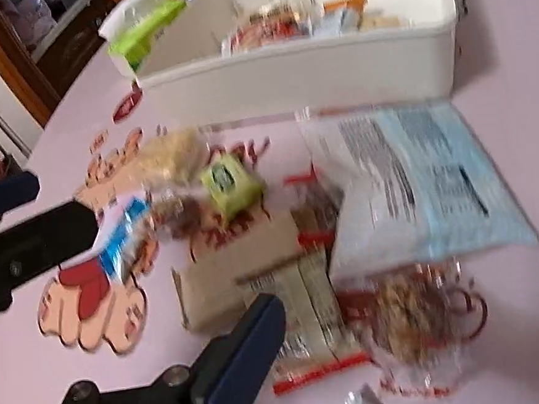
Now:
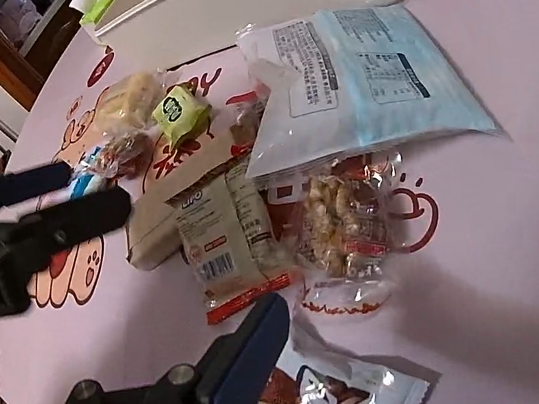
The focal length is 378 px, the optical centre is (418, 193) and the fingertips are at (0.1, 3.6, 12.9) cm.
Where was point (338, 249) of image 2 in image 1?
[413, 344]
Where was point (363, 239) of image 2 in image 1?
[433, 336]
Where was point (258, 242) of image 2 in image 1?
[331, 328]
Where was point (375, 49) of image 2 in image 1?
[439, 161]
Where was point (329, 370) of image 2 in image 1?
out of view
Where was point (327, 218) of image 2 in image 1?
[403, 317]
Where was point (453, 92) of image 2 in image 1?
[505, 207]
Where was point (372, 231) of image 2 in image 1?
[440, 329]
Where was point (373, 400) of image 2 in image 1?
out of view
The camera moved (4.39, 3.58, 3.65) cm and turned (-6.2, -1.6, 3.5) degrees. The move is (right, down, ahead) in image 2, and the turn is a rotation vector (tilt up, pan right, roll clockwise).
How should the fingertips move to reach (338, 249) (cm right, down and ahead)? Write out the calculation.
In image 1: (413, 344)
Lens distortion: small
Without the rotation = (413, 344) rotated by (6.2, 1.6, -3.5) degrees = (431, 298)
Shift in x = 431 - 338 = 93 px
Pixels from centre = 431 - 418 = 13 px
Depth = (focal length * move right - pixels from centre * move ahead) / shift = (378 * 4.39 - 13 * 3.65) / 93 = (1659.42 - 47.45) / 93 = 1611.97 / 93 = 17.3 cm
Right of the camera = (x - centre x) * depth / focal length = (338 - 418) * 17.3 / 378 = -3.7 cm
Down from the camera = (y - centre y) * depth / focal length = (249 - 193) * 17.3 / 378 = 2.6 cm
From the fingertips = (right, down, depth) - fingertips = (-3.7, 2.6, 17.3) - (0.1, 3.6, 12.9) = (-3.8, -1.0, 4.4) cm
If I closed now, would that point be between the fingertips? no
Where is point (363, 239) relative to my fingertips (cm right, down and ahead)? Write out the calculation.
In image 1: (433, 336)
Lens distortion: small
Without the rotation = (433, 336) rotated by (6.2, 1.6, -3.5) degrees = (450, 290)
Shift in x = 450 - 363 = 87 px
Pixels from centre = 450 - 418 = 32 px
Depth = (focal length * move right - pixels from centre * move ahead) / shift = (378 * 4.39 - 32 * 3.65) / 87 = (1659.42 - 116.8) / 87 = 1542.62 / 87 = 17.7 cm
Right of the camera = (x - centre x) * depth / focal length = (363 - 418) * 17.7 / 378 = -2.6 cm
Down from the camera = (y - centre y) * depth / focal length = (239 - 193) * 17.7 / 378 = 2.2 cm
From the fingertips = (right, down, depth) - fingertips = (-2.6, 2.2, 17.7) - (0.1, 3.6, 12.9) = (-2.7, -1.4, 4.8) cm
If I closed now, would that point be between the fingertips? no
